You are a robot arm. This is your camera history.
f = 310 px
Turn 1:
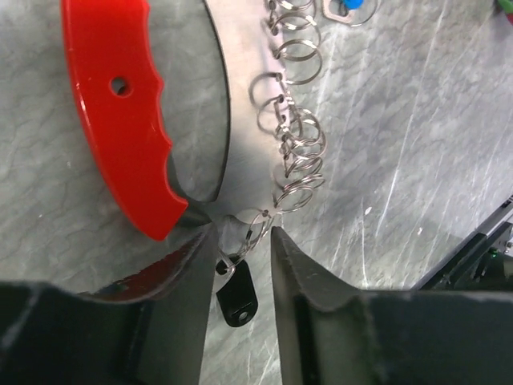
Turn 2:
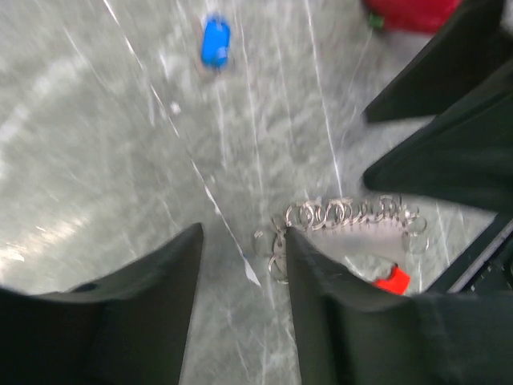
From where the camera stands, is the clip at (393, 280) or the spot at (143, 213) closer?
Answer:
spot at (143, 213)
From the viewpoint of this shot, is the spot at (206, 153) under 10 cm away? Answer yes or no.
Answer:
no
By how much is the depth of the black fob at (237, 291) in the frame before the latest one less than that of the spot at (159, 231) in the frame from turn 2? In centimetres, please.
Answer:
4.7
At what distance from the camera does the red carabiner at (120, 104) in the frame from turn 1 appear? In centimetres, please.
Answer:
10.4
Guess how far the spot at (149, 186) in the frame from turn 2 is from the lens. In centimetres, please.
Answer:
22.4
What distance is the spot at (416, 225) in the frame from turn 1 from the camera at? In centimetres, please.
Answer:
30.3
